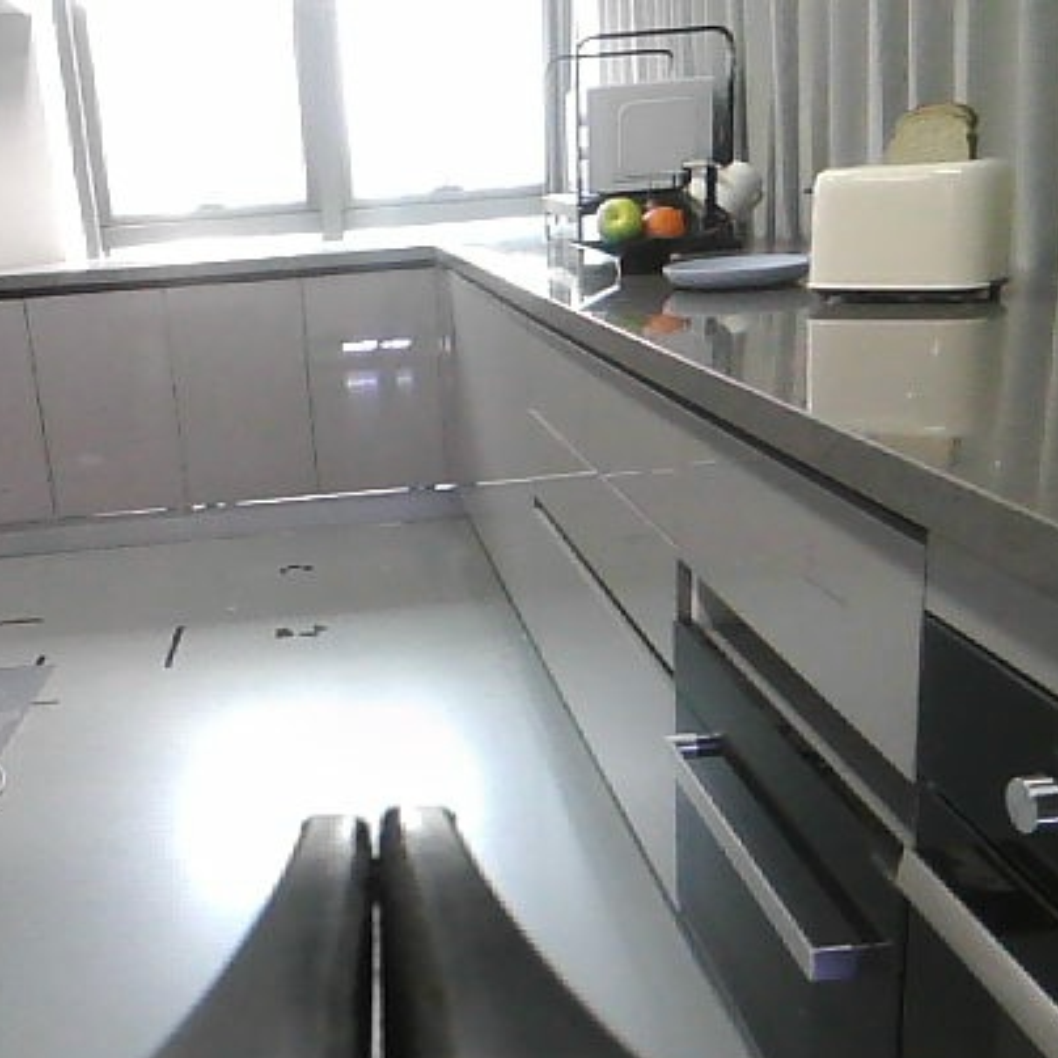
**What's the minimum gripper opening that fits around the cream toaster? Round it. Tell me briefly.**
Close to 14 centimeters.

